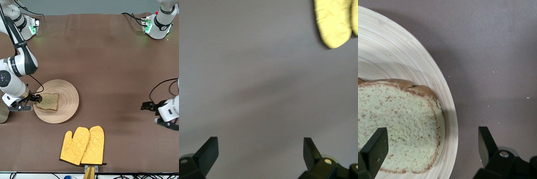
the plate at x=363, y=46 depth along approach from the fingertips (meters): 0.063
up-down alignment to the plate at x=363, y=46, tool frame (meters; positive means down): -0.076
the plate at x=363, y=46 horizontal side vs hand: left
